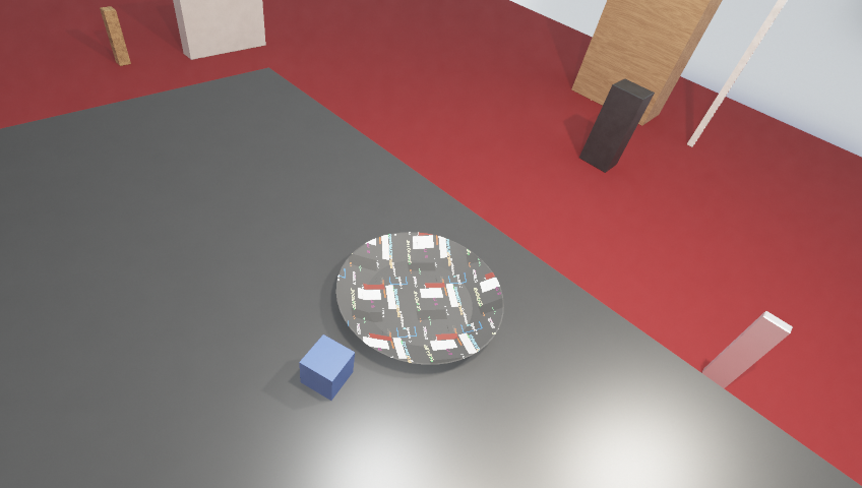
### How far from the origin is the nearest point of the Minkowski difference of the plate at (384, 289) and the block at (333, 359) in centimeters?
3.4

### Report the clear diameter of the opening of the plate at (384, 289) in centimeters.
27.6

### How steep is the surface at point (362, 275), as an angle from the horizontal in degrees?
28

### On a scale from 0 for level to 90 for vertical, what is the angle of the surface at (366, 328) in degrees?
29

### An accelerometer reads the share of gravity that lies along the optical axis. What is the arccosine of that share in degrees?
47

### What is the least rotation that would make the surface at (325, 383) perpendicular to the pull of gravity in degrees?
89

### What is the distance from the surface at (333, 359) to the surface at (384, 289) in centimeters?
19.2

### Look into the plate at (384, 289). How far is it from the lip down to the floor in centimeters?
2.6

